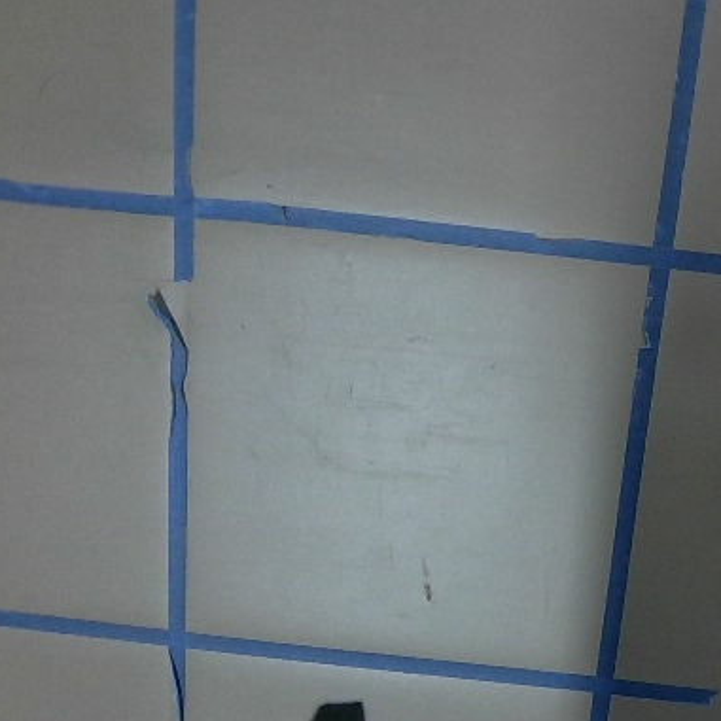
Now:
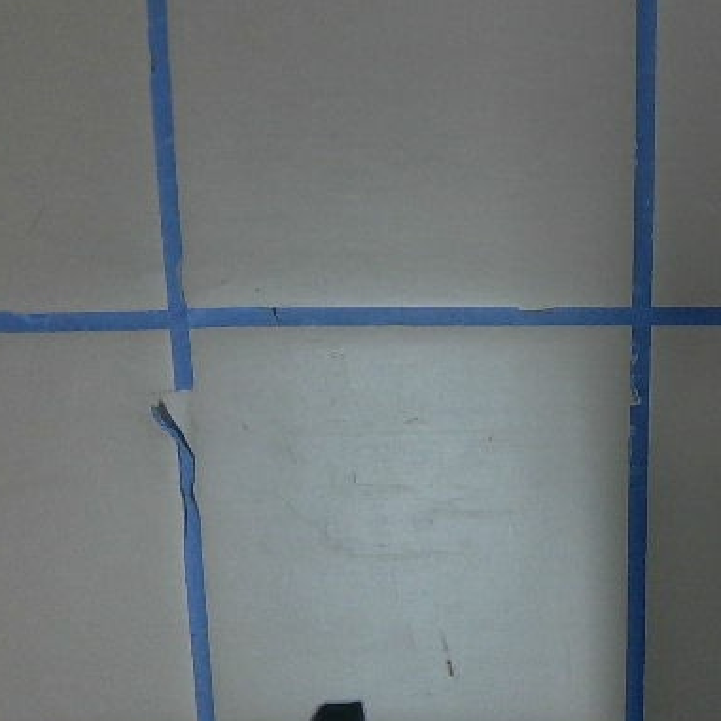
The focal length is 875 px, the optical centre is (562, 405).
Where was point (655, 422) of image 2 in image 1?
[663, 368]
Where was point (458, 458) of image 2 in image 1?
[458, 383]
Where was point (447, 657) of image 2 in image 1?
[426, 581]
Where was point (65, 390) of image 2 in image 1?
[59, 268]
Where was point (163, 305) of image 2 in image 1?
[169, 190]
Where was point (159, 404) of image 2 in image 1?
[157, 293]
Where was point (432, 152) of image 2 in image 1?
[465, 60]
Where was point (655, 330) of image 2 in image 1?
[674, 273]
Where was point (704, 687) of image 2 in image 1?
[680, 638]
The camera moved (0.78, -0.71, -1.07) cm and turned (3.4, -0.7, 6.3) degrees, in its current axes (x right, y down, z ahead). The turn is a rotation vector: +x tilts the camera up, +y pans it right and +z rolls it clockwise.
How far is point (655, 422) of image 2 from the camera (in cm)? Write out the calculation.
Same point in image 1: (663, 368)
Lens distortion: small
With the camera's turn undone = (663, 368) rotated by (-3.4, 0.7, -6.3) degrees = (672, 408)
Shift in x = 672 − 655 = 17 px
Pixels from centre = 672 − 562 = 110 px
Depth = (focal length × move right − pixels from centre × move ahead) / shift = (875 × 0.78 − 110 × (-1.07)) / 17 = (682.5 − (-117.7)) / 17 = 800.2 / 17 = 47.1 cm
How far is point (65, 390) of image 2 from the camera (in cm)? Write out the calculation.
Same point in image 1: (59, 268)
Lens distortion: small
With the camera's turn undone = (59, 268) rotated by (-3.4, 0.7, -6.3) degrees = (67, 376)
Shift in y = 376 − 390 = -14 px
Pixels from centre = 376 − 405 = -29 px
Depth = (focal length × move down − pixels from centre × move ahead) / shift = (875 × (-0.71) − (-29) × (-1.07)) / (-14) = (-621.25 − 31.03) / (-14) = -652.28 / (-14) = 46.6 cm
